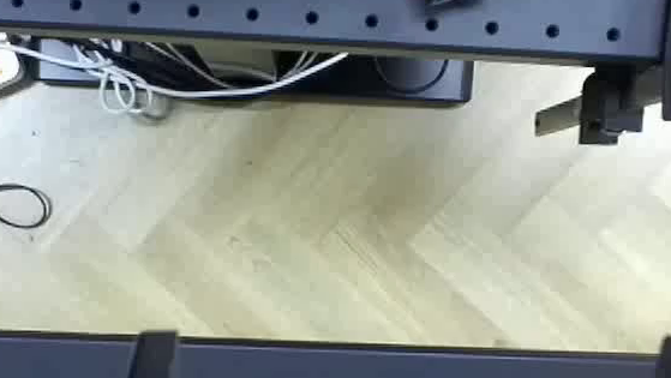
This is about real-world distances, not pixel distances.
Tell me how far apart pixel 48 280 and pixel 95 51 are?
0.346 metres

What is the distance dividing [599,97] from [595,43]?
3.22 inches

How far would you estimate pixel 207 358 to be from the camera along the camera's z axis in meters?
0.494

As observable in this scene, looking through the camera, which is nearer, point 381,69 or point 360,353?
point 360,353

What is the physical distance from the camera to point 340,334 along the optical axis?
1.290m

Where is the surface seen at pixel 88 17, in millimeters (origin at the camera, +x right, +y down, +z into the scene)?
(-133, -92, 473)

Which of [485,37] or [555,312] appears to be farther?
[555,312]

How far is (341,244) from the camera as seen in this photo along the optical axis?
50.94 inches

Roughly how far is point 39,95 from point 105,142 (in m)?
0.119

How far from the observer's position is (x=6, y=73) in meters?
1.240

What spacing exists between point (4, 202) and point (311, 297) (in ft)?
1.574

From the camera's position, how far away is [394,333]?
1.292 m

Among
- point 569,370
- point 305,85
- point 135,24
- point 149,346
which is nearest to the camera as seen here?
point 149,346

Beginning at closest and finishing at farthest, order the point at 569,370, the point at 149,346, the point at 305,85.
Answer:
the point at 149,346 → the point at 569,370 → the point at 305,85

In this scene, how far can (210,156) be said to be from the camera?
50.85 inches

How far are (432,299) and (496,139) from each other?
0.248 m

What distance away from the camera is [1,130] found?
1.283 meters

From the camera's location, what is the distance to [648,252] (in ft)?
4.287

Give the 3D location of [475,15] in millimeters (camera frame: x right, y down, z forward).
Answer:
(72, -89, 476)

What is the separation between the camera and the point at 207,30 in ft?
1.560

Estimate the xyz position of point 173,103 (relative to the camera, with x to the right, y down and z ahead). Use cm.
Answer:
(-23.9, -12.4, 129.0)

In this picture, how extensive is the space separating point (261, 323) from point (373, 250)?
0.650ft

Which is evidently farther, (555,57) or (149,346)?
(555,57)
